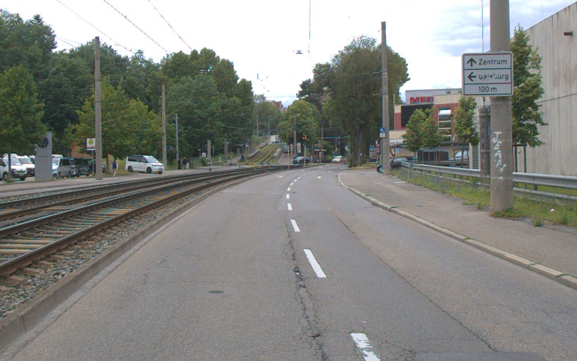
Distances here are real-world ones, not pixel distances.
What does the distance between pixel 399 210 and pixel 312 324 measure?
13901mm

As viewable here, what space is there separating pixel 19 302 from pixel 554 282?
257 inches

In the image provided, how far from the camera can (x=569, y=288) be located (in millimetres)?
8891

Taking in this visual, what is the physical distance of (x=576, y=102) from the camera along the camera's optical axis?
100.0ft

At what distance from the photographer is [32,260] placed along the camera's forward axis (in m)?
10.0

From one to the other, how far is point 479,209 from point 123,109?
5839 centimetres

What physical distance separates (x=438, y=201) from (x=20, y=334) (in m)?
18.6

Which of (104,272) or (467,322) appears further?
(104,272)

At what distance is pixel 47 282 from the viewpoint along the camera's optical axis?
8.20 meters

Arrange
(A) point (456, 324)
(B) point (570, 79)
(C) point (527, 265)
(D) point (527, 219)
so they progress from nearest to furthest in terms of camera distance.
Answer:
1. (A) point (456, 324)
2. (C) point (527, 265)
3. (D) point (527, 219)
4. (B) point (570, 79)

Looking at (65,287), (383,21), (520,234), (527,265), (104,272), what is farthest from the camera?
(383,21)

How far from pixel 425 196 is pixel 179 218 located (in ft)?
36.9

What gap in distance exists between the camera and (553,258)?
35.5 feet

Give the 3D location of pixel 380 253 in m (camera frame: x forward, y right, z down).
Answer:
(11.92, 1.53, 1.15)

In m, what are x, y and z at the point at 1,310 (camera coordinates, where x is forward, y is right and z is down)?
(6.64, -2.75, 1.19)

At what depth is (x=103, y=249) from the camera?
35.9 feet

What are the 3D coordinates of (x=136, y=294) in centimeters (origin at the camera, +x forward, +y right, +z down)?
(798, -174, 124)

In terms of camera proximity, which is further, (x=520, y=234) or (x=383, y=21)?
(x=383, y=21)

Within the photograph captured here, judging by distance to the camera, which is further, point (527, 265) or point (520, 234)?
point (520, 234)

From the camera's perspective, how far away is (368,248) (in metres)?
12.6

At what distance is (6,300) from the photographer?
7.38m

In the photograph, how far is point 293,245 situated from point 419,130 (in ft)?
152

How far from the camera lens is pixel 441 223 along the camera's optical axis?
54.1 feet
